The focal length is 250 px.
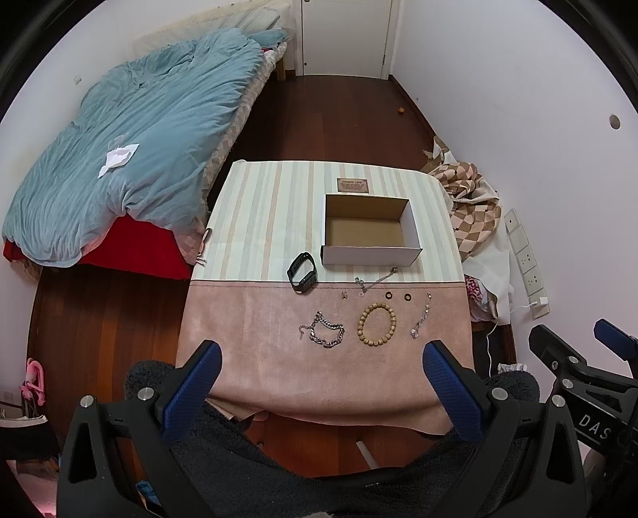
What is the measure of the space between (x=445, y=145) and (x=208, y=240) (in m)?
1.186

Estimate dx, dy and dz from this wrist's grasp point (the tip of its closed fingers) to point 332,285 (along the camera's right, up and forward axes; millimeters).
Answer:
(23, 7, 329)

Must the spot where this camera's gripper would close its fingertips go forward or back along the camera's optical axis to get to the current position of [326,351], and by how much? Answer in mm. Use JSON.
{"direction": "forward", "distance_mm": 276}

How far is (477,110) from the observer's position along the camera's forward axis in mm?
837

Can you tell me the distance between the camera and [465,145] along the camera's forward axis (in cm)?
102.5

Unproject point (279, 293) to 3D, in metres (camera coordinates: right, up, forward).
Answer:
(-0.076, -0.042, 0.452)

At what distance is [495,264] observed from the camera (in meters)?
0.784

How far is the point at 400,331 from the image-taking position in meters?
0.422

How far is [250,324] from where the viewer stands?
423mm

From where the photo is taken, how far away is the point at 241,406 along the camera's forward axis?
38.3cm

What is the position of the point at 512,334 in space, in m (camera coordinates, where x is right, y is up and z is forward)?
(0.799, -0.268, 0.760)

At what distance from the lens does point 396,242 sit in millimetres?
502

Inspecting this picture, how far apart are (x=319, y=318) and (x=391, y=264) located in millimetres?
178

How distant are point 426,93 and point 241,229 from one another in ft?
5.652

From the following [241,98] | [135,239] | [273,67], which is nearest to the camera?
[135,239]

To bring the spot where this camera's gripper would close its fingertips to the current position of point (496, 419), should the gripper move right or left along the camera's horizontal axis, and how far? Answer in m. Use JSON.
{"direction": "right", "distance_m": 0.056}

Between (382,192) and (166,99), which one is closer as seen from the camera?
(382,192)

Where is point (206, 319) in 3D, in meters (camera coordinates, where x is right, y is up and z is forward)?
(-0.216, -0.093, 0.423)

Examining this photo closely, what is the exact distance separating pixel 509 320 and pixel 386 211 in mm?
704

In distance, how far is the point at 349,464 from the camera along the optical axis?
2.106 feet

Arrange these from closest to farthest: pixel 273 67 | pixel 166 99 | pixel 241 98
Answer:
pixel 166 99 < pixel 241 98 < pixel 273 67

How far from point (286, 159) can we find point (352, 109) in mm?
799

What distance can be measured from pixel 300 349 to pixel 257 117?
5.611 ft

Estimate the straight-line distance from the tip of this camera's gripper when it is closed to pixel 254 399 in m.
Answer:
0.320

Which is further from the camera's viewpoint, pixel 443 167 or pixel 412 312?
pixel 443 167

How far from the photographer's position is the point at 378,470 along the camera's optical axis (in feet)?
1.122

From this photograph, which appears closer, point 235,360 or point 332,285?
point 235,360
